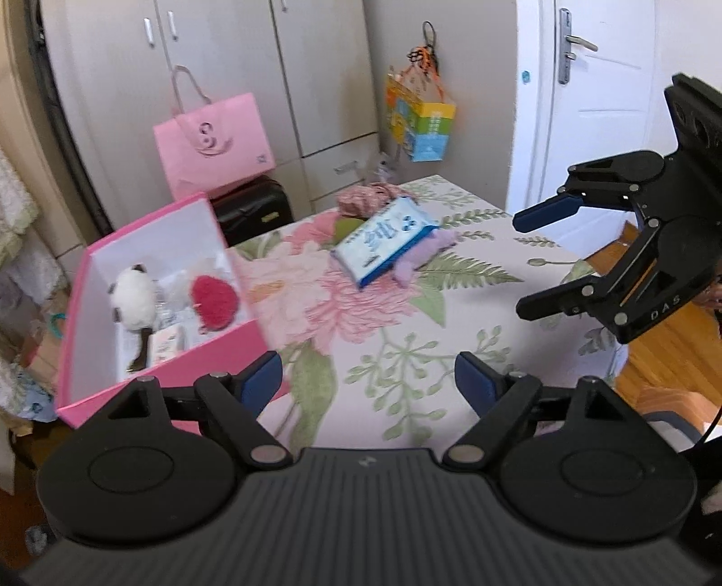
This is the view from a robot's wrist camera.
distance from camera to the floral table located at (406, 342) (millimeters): 340
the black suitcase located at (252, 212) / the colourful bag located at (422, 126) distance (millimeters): 523
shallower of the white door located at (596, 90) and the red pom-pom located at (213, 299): red pom-pom
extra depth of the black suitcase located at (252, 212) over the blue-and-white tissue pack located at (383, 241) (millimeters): 481
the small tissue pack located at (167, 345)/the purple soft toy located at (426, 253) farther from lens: purple soft toy
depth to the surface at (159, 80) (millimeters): 699
